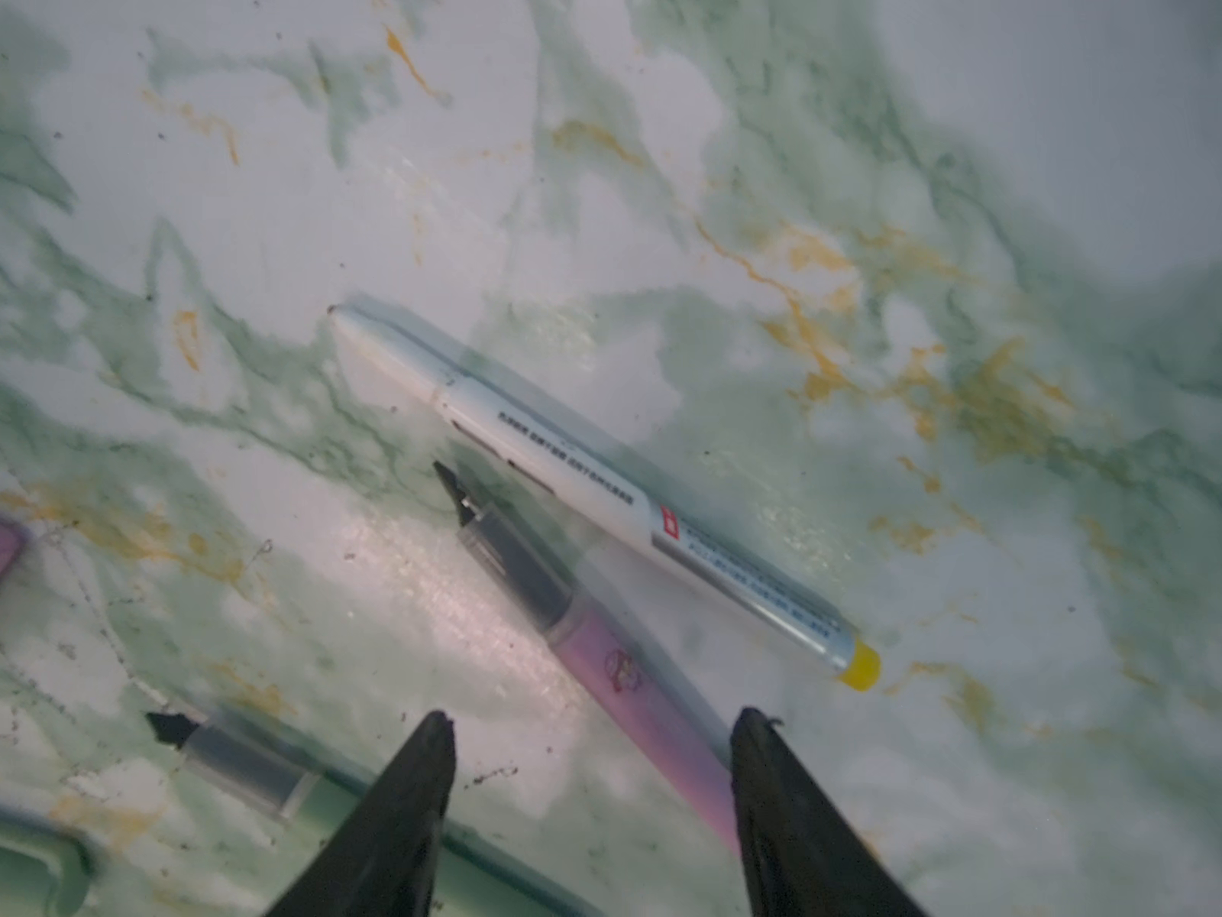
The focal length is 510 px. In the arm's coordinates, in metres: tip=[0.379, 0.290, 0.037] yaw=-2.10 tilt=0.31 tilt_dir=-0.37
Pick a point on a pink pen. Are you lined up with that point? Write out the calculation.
Pink pen: at (618, 659)
Spot straight below the gripper: (583, 690)
Offset right in the image ≈ 0.007 m
Offset up in the image ≈ 0.006 m
Image right, in the arm's axes = (cos(yaw), sin(yaw)) = (cos(-2.10), sin(-2.10)) = (-0.505, -0.863)
Image up, in the arm's axes = (-sin(yaw), cos(yaw)) = (0.863, -0.505)
Move = offset right × image right + offset up × image up = 0.007 × (-0.505, -0.863) + 0.006 × (0.863, -0.505) = (0.002, -0.009) m
New position = tip + move = (0.379, 0.290) + (0.002, -0.009) = (0.381, 0.281) m
Distance to move = √(0.002² + (-0.009)²) = 0.009 m
Lined up (within 0.02 m)? 0.009 < 0.02, so yes
